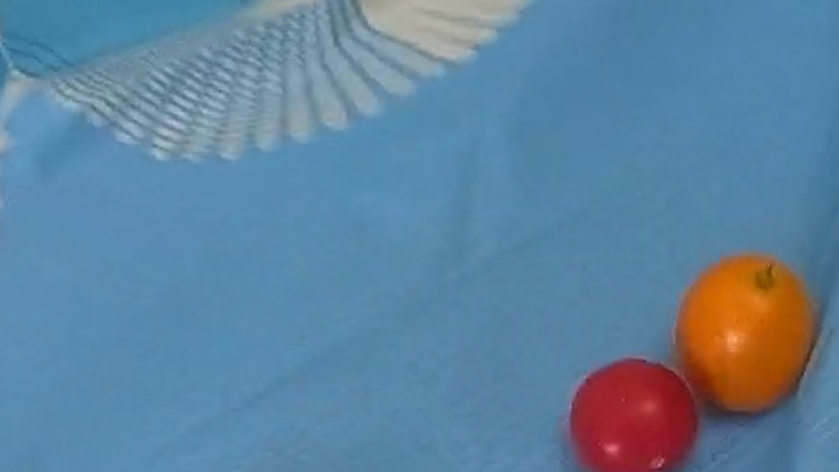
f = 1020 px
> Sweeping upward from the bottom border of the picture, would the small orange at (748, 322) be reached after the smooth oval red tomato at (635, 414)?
yes
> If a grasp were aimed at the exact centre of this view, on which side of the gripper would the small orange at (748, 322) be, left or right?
right
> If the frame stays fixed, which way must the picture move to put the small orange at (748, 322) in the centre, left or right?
left
